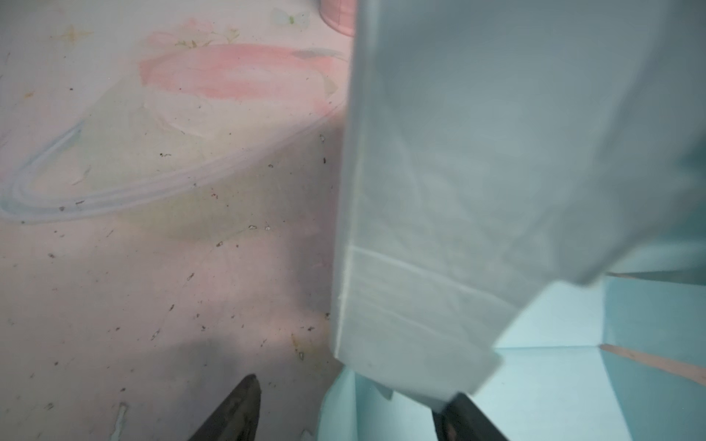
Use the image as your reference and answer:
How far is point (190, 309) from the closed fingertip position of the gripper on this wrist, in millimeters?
94

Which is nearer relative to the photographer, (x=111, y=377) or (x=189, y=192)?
(x=111, y=377)

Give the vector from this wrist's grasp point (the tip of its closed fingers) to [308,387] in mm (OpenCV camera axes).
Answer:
(-17, 18, 31)

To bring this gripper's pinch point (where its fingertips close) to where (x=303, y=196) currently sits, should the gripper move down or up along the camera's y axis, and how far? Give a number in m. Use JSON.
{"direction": "up", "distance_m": 0.080}

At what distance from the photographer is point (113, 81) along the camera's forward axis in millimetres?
204

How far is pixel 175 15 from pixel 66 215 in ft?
0.733

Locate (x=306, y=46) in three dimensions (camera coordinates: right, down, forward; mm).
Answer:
(-38, -186, 254)

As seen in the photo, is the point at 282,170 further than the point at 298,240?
Yes

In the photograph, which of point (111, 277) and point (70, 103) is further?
point (70, 103)

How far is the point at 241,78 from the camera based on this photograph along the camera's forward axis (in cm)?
22.2

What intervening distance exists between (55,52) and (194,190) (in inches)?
7.48

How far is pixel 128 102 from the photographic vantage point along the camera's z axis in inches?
7.71

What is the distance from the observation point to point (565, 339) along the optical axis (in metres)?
0.145

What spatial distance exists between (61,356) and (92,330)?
15 mm

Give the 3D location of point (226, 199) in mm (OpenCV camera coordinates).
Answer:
(-79, -26, 168)

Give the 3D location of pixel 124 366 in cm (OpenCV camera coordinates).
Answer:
(-10.8, 5.8, 12.2)

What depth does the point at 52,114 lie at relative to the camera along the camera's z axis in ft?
0.601

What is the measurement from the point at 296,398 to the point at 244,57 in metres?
0.271

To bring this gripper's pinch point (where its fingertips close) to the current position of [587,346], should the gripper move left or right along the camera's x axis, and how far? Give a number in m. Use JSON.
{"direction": "right", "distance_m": 0.145}

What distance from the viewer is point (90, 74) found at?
20.4 centimetres

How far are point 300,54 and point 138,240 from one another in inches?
8.49

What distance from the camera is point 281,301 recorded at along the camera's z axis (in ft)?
0.468

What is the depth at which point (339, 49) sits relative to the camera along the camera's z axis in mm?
259

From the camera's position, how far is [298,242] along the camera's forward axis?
16.0 centimetres

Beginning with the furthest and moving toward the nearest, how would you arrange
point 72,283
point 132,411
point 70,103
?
point 70,103
point 72,283
point 132,411

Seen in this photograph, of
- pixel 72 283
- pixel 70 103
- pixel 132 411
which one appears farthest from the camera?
pixel 70 103

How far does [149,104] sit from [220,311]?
0.571 ft
